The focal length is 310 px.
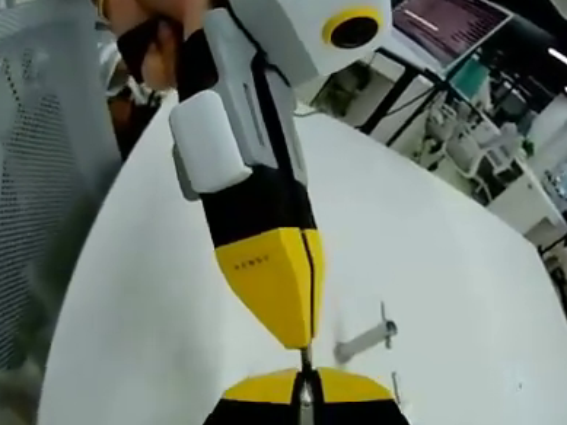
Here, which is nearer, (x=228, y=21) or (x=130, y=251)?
(x=228, y=21)

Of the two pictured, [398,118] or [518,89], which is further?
[518,89]

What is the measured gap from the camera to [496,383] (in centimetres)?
30.3

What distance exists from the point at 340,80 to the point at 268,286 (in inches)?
93.57

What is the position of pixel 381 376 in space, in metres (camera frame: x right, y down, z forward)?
(0.088, 0.148, 0.243)

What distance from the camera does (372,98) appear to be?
2.036 m

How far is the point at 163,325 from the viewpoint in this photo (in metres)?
0.193

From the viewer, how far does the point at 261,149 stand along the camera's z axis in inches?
4.00

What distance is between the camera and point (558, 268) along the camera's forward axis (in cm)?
279.9

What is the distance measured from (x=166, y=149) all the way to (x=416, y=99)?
1.995 m

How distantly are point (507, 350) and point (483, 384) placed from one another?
12.7 cm

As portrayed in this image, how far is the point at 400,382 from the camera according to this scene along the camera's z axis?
0.244 m

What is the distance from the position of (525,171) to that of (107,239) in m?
3.796

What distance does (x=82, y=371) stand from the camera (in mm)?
144

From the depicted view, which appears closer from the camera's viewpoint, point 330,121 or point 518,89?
point 330,121

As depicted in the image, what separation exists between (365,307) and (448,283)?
7.29 inches

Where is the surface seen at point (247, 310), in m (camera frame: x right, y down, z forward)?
(-0.029, 0.076, 0.231)

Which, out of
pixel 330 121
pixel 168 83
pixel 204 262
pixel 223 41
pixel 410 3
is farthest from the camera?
pixel 410 3

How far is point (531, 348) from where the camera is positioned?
406 millimetres

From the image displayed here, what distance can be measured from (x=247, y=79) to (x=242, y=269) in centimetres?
6.8

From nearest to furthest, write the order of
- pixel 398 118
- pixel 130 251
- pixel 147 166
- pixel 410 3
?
pixel 130 251
pixel 147 166
pixel 410 3
pixel 398 118

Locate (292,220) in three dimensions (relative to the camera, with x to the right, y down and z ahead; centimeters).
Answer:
(0.3, 0.3, 10.4)

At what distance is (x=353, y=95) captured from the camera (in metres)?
2.183
